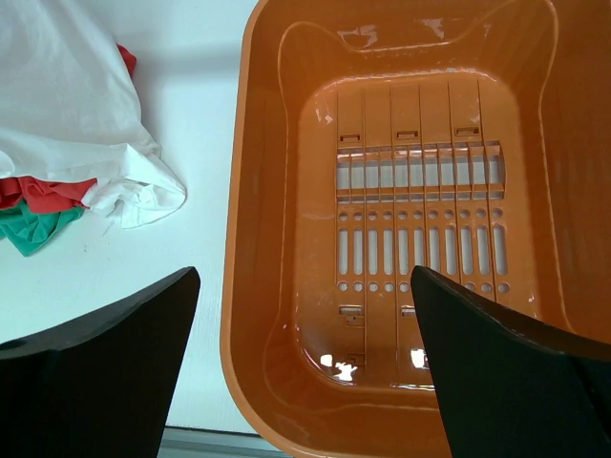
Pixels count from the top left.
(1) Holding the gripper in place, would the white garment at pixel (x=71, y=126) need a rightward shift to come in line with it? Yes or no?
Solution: Yes.
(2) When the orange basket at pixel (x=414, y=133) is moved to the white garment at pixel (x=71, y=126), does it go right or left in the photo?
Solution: Left.
